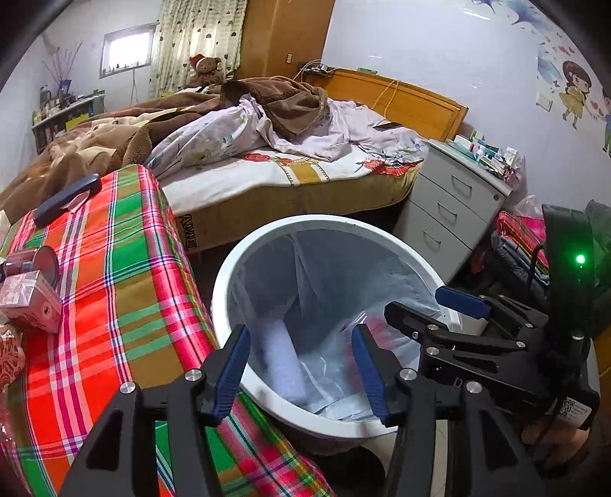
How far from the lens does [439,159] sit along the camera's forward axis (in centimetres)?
75.3

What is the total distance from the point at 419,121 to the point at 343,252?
4.094ft

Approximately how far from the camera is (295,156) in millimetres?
739

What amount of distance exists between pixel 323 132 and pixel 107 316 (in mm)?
978

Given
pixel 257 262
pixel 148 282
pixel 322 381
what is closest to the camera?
pixel 148 282

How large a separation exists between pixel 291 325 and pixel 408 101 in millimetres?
1431

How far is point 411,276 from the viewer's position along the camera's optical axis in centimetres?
26.7

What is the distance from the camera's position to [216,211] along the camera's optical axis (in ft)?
1.772

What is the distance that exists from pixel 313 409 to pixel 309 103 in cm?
106.1

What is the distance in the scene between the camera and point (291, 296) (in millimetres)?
333

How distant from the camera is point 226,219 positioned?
57.1 centimetres

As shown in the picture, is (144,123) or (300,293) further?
(144,123)

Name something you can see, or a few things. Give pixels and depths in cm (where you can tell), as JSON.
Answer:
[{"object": "pink box", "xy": [31, 302]}, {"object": "white trash bin", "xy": [229, 268], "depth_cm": 20.1}, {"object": "plaid-covered table", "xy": [126, 268], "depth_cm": 18.4}, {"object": "tin can", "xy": [42, 260]}, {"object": "grey drawer cabinet", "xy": [455, 199], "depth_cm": 76.7}, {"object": "unmade bed", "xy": [267, 168], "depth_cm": 62.2}]

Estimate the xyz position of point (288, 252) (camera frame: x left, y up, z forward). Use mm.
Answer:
(18, 19, 283)

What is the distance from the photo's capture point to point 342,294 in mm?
329

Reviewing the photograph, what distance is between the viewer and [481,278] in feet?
2.772

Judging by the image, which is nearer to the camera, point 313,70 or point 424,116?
point 424,116

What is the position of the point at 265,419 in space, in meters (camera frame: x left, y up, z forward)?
(0.024, -0.100, 0.131)
